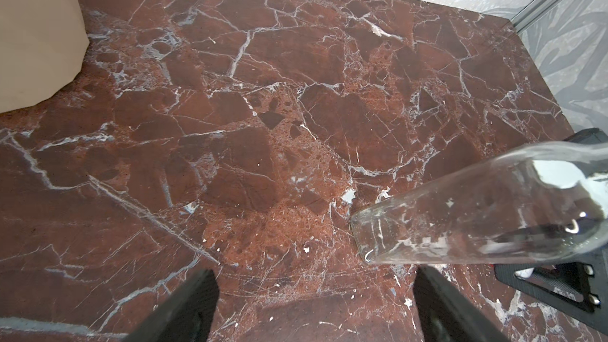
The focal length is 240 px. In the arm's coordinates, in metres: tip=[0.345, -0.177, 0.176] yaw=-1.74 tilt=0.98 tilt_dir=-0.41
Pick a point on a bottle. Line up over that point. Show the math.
Bottle: pixel (542, 203)
Spot straight below the gripper: (259, 277)
Gap right in the picture ≈ 0.113 m
Gap up in the picture ≈ 0.032 m
Picture right, in the arm's axes = (cos(yaw), sin(yaw)) = (cos(-1.74), sin(-1.74)) = (-0.168, -0.986)
Picture up, in the arm's axes = (-sin(yaw), cos(yaw)) = (0.986, -0.168)
Move = gap right · picture right + gap up · picture up = 0.113 · (-0.168, -0.986) + 0.032 · (0.986, -0.168) = (0.013, -0.117) m
Goal = tip + move = (0.345, -0.177) + (0.013, -0.117) = (0.358, -0.294) m
Length of the move = √(0.013² + (-0.117)²) = 0.118 m
Lined up already (within 0.02 m)? 0.118 ≥ 0.02, so no
